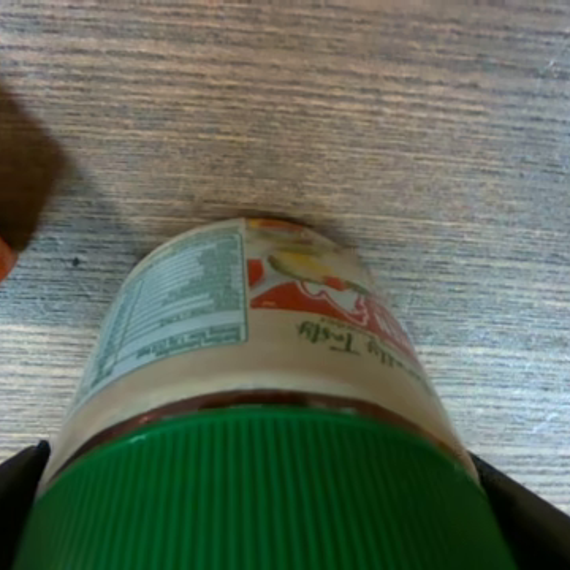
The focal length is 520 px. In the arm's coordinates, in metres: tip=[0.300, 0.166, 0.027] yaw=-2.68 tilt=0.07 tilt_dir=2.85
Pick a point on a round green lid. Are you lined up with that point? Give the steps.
Round green lid: at (271, 488)
Where the gripper would land: (239, 350)
Error right in the picture ≈ 0.002 m
Error up in the picture ≈ 0.028 m, ignoring height (the point only appears below the landing spot because of the viewpoint)
Picture right, in the arm's axes = (cos(yaw), sin(yaw)) = (cos(-2.68), sin(-2.68)) = (-0.895, -0.445)
Picture up, in the arm's axes = (-sin(yaw), cos(yaw)) = (0.445, -0.895)
Move = error right × picture right + error up × picture up = 0.002 × (-0.895, -0.445) + 0.028 × (0.445, -0.895) = (0.011, -0.026) m
Target = tip + move = (0.300, 0.166) + (0.011, -0.026) = (0.311, 0.140) m
Distance to move = √(0.011² + (-0.026)²) = 0.028 m
Lined up (within 0.02 m)? 0.028 ≥ 0.02, so no
